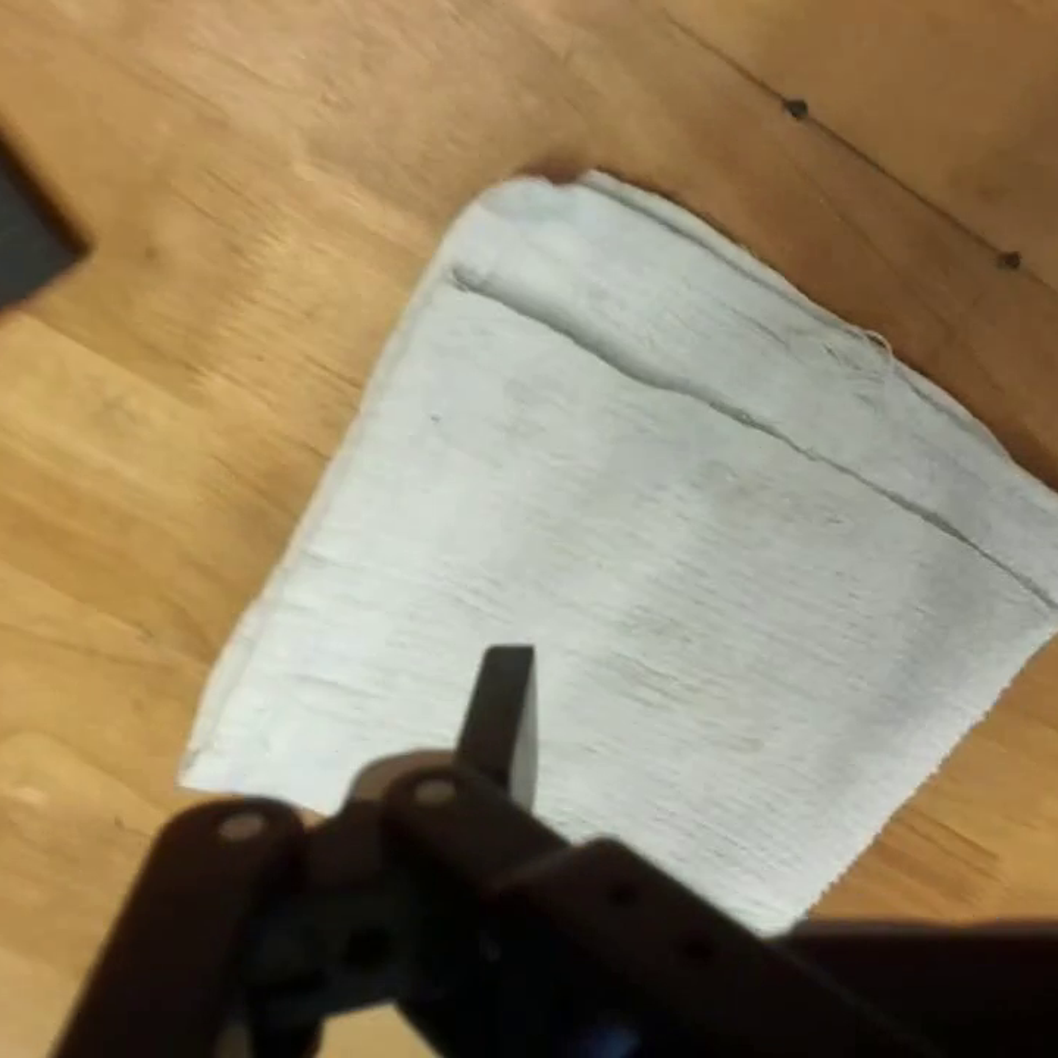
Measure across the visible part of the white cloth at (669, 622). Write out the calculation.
Actual size ≈ 20.2 cm
Edges: (341, 447), (937, 765)
Size in pixels = √((937 - 341)² + (765 - 447)²) = 676 px
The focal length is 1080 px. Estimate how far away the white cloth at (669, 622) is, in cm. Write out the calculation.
Depth = focal length · actual size / size in pixels = 1080 · 20.2 / 676 = 32.3 cm
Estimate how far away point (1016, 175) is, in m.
0.269
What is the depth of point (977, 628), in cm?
31.3
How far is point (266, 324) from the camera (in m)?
0.291
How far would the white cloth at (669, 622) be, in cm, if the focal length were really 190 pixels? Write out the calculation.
Depth = focal length · actual size / size in pixels = 190 · 20.2 / 676 = 5.7 cm
